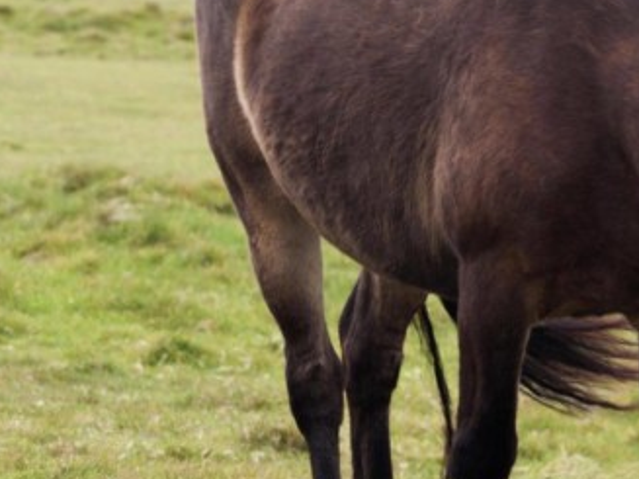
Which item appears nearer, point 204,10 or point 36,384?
point 204,10

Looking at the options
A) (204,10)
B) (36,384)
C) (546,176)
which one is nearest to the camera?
(546,176)

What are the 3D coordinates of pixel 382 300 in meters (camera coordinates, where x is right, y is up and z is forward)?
(0.26, -0.26, 8.19)

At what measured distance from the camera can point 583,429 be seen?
13.7 meters

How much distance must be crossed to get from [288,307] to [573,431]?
18.7 feet

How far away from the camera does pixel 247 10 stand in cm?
829

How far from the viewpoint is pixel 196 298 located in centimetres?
1603

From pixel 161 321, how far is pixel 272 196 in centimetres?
716

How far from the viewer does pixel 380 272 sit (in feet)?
24.5

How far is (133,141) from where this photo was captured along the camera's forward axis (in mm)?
23160

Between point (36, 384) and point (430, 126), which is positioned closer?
point (430, 126)

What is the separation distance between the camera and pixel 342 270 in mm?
17201

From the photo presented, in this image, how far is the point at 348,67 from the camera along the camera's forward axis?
283 inches

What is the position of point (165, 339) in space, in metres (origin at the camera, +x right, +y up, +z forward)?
(-1.18, -0.77, 14.54)

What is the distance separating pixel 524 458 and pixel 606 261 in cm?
603

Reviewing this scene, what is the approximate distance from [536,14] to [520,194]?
0.66 meters

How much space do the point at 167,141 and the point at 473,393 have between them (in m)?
17.1

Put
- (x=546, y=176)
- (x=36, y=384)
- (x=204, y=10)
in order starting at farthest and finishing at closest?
(x=36, y=384)
(x=204, y=10)
(x=546, y=176)

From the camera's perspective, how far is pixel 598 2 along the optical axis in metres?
6.34

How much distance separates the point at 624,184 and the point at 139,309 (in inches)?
389

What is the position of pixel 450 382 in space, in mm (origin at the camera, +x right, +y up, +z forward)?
(1002, -1103, 14953)

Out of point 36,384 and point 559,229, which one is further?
point 36,384

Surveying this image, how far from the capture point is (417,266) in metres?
7.04
